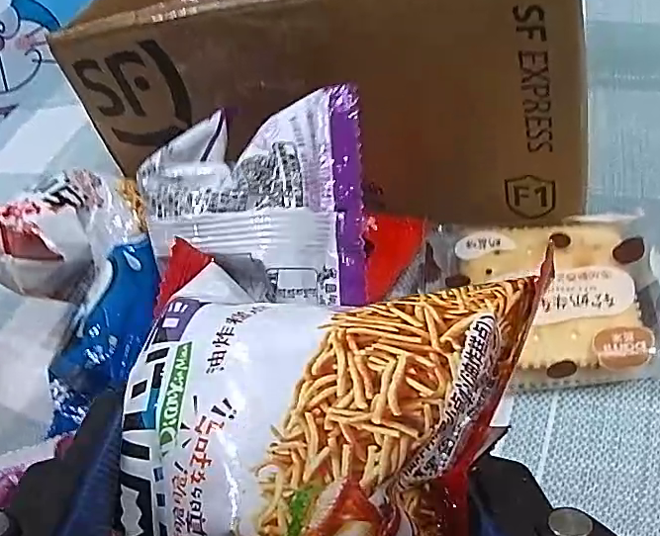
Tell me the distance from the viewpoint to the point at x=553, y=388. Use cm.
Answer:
17.9 cm
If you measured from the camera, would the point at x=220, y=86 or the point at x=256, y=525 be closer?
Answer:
the point at x=256, y=525
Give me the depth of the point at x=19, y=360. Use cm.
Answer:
24.8 cm
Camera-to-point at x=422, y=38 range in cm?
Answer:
17.2 cm
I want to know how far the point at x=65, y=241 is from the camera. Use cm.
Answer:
20.7 cm
